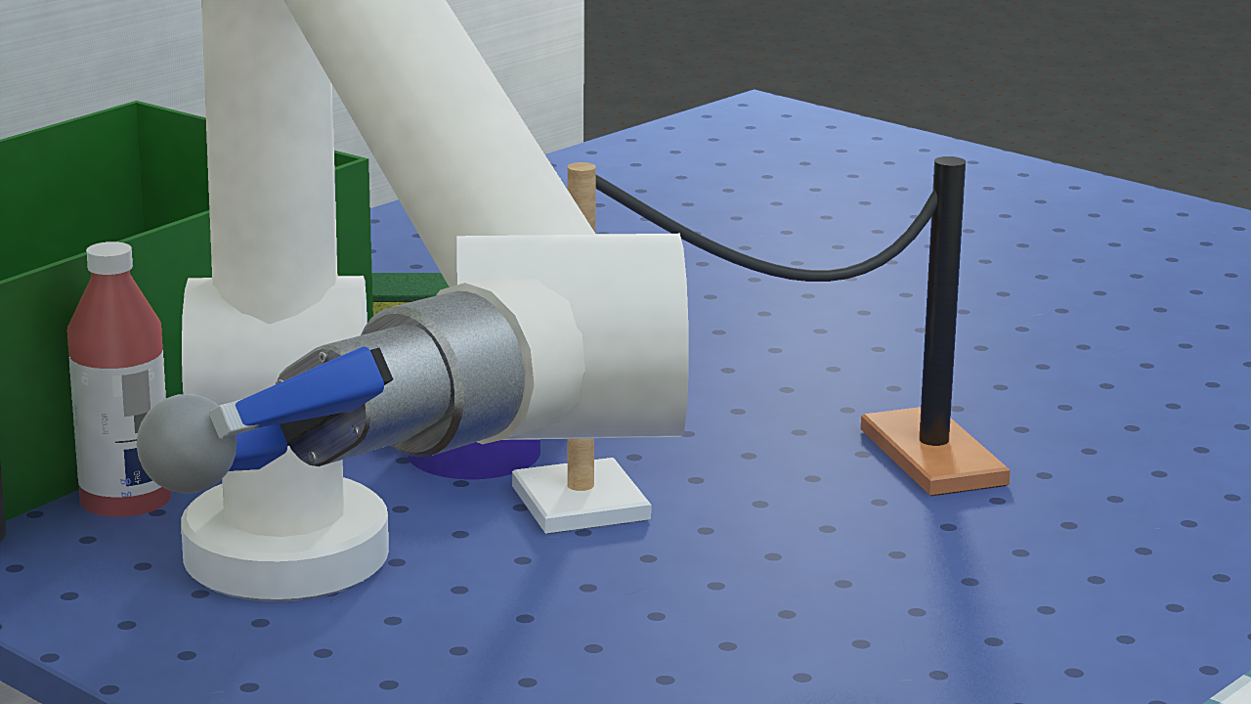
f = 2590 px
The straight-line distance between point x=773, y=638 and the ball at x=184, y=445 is 2.0 feet.
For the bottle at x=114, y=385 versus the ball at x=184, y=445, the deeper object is the bottle.
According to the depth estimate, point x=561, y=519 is 5.8 feet from the camera.
